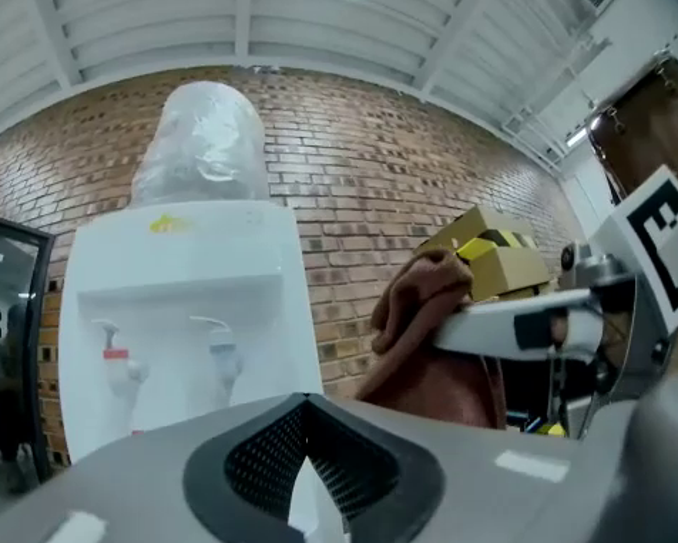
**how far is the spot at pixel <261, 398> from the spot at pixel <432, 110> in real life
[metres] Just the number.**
2.315

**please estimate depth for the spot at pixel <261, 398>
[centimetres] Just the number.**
19.9

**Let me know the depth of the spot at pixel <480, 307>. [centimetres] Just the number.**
11.8

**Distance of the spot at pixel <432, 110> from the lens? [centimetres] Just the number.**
164.5

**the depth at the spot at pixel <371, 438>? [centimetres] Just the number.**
6.2

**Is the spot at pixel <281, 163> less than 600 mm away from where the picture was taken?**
no

